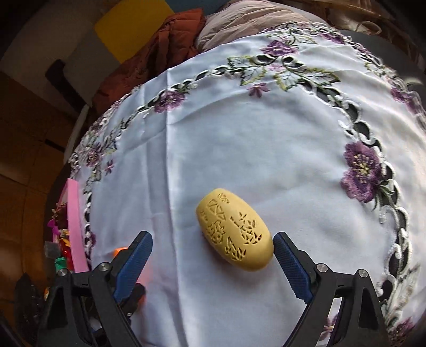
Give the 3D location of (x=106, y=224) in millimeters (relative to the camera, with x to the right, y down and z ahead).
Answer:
(-161, 58, 208)

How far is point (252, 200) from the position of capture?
0.142 metres

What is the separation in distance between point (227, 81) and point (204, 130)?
0.090 m

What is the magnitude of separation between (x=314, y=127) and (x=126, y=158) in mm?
260

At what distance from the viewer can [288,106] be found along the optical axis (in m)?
0.152

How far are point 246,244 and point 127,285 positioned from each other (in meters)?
0.078

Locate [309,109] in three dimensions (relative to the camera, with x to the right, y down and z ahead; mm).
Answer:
(106, -85, 140)

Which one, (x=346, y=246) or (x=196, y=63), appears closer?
(x=346, y=246)

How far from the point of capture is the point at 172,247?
0.509ft

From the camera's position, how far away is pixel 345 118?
121 millimetres

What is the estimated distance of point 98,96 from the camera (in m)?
0.559

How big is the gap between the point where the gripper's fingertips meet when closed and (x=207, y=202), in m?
0.025

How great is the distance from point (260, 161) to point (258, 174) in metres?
0.013

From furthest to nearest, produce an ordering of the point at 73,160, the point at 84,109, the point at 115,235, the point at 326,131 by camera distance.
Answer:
the point at 84,109
the point at 73,160
the point at 115,235
the point at 326,131

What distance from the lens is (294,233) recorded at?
0.117 metres

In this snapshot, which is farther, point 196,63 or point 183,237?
point 196,63

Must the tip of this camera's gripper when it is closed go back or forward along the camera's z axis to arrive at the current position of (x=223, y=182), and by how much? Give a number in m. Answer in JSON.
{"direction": "forward", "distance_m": 0.029}

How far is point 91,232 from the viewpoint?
0.221 metres

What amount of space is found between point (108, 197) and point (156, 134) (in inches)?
4.91

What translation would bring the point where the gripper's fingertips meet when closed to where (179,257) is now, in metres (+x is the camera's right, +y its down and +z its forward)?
(-0.033, 0.033, 0.019)

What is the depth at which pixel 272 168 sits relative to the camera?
0.467 ft

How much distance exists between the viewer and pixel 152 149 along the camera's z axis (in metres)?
0.212

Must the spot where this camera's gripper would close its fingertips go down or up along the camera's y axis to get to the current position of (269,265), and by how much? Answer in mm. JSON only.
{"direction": "down", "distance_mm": 27}

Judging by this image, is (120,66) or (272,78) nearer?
(272,78)

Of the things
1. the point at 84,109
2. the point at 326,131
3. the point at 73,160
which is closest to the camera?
the point at 326,131

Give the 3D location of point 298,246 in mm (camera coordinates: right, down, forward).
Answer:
(69, 47, 113)

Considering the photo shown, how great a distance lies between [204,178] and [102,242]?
18.8 centimetres
